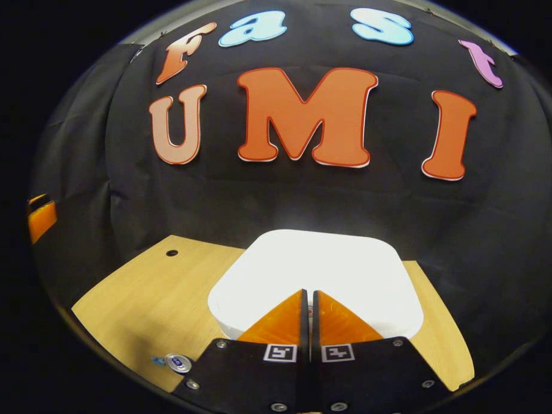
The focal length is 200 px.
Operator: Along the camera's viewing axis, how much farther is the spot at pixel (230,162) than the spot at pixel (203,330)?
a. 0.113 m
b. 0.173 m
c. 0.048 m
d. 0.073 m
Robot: b.
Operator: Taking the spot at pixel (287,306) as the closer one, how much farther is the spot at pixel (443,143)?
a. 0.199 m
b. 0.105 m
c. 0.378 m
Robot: a.
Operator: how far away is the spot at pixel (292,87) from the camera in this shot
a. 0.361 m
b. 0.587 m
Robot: a.
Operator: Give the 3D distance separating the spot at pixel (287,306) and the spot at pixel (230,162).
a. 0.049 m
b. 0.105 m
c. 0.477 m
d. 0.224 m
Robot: c.
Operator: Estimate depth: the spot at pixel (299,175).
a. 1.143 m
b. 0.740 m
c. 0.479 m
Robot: c.
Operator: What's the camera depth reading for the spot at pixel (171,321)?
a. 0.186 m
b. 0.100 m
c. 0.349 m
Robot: c.
